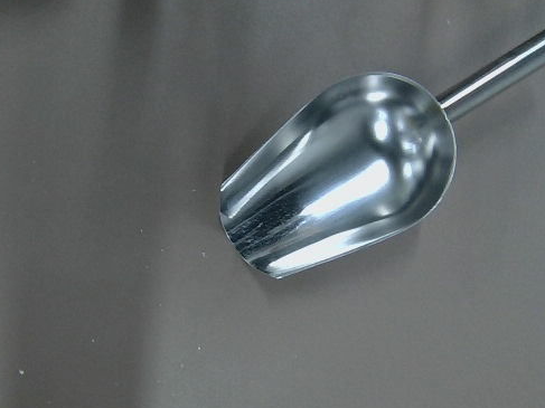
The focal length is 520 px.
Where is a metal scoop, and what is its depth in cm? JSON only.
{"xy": [341, 202], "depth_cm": 32.5}
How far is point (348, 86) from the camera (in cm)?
30.8
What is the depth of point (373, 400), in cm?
35.2
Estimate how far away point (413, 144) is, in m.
0.316
